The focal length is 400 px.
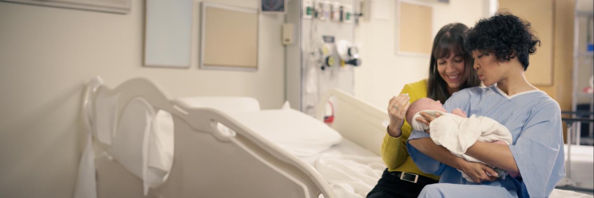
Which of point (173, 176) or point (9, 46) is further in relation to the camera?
point (9, 46)

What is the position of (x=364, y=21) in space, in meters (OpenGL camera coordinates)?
(0.63, 0.72, -3.70)

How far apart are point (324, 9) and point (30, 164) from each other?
2310mm

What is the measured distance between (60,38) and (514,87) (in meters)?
2.45

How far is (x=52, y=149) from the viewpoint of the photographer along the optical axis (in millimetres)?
2459

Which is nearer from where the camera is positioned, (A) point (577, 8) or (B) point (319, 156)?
(B) point (319, 156)

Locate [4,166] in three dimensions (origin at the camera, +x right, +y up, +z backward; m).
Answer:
(-1.73, -0.40, -2.35)

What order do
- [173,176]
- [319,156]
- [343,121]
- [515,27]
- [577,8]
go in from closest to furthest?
[515,27] < [173,176] < [319,156] < [343,121] < [577,8]

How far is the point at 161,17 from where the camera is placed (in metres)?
2.67

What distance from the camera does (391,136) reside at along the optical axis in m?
1.27

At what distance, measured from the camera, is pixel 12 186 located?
93.6 inches

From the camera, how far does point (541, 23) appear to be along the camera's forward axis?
4023 millimetres

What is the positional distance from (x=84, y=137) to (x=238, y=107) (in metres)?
0.98

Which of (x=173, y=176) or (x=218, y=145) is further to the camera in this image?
(x=173, y=176)

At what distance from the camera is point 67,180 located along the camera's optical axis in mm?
2527

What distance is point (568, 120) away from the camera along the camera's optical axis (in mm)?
2641

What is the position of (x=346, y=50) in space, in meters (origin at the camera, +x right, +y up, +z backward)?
(0.42, 0.41, -3.32)

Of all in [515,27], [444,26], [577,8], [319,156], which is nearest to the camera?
[515,27]

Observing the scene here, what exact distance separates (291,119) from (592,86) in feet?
8.81

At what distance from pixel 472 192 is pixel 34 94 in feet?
8.10

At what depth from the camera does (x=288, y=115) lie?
238 centimetres

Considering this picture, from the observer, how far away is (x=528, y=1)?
4.07 metres

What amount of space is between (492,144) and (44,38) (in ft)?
8.12
